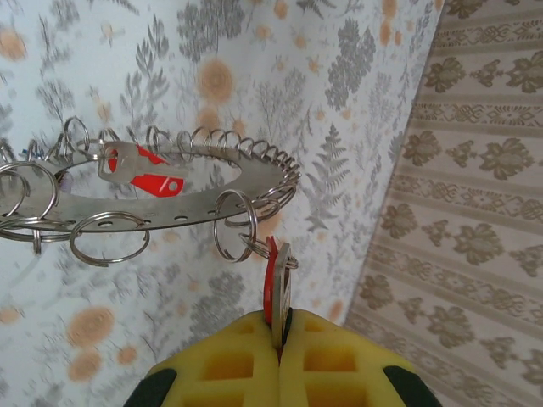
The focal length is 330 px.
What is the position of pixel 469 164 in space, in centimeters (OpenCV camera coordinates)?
(33.0, -6.6, 55.5)

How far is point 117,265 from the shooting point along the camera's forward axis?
0.306m

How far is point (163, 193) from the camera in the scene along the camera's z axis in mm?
213

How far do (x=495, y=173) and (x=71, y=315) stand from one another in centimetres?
60.3

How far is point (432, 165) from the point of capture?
598 mm

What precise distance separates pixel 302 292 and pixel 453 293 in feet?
0.830

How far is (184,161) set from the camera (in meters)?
0.320

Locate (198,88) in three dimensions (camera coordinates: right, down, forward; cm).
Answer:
(-7.2, -11.1, 31.9)

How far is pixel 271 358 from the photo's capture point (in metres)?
0.067

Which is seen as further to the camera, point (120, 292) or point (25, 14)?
point (120, 292)

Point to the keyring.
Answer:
(170, 214)

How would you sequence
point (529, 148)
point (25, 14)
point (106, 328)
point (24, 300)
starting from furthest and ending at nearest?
point (529, 148) → point (106, 328) → point (24, 300) → point (25, 14)

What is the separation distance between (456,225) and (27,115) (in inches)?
23.12

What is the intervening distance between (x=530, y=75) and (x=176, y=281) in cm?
60.6

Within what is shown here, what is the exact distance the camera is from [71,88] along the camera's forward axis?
0.250 metres

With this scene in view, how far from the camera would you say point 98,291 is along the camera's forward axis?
300 millimetres

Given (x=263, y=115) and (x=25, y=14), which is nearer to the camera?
(x=25, y=14)

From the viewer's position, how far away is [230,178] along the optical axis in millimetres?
368
